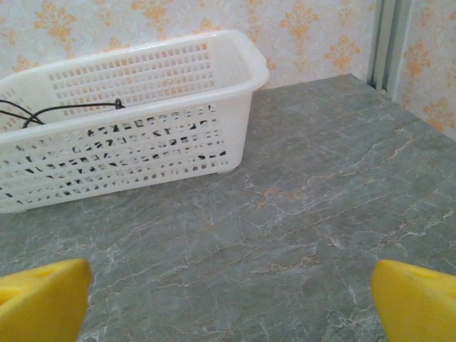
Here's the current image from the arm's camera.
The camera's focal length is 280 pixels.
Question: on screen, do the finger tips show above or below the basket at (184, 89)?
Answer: The finger tips appear below the basket at (184, 89) in the picture.

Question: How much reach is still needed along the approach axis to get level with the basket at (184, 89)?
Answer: Around 392mm forward.

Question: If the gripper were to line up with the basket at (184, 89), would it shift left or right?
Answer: Left!

